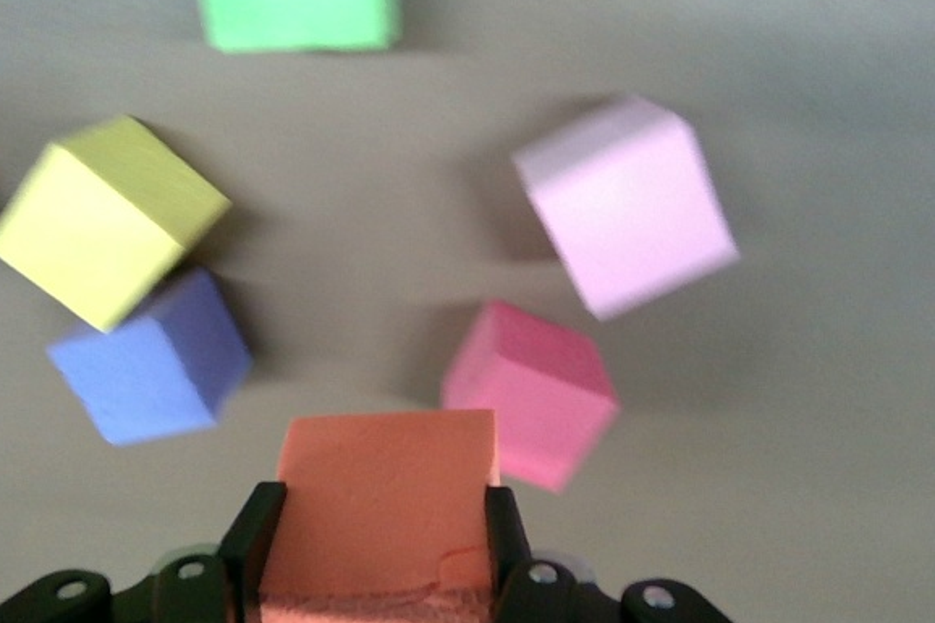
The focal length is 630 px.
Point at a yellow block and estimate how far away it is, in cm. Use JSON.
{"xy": [105, 212], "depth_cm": 25.3}
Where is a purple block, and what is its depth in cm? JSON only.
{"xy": [620, 191], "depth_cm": 23.4}
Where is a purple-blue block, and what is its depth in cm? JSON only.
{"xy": [156, 377], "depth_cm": 28.8}
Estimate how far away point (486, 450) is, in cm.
15.9
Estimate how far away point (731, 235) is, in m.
0.31
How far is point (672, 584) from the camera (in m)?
0.11
